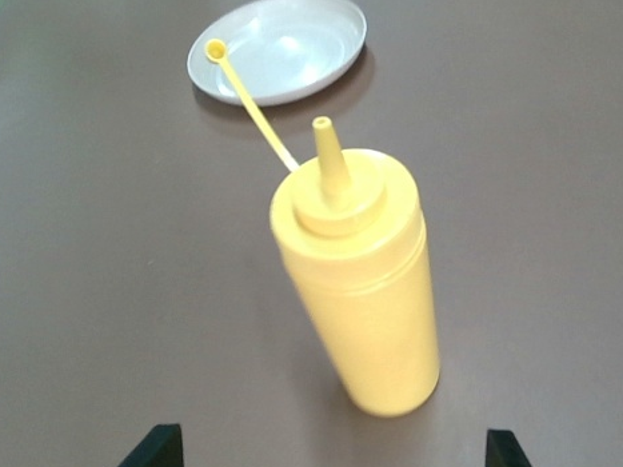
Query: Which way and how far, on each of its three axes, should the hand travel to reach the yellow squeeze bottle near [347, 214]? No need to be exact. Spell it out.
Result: right: zero centimetres, up: seven centimetres, forward: four centimetres
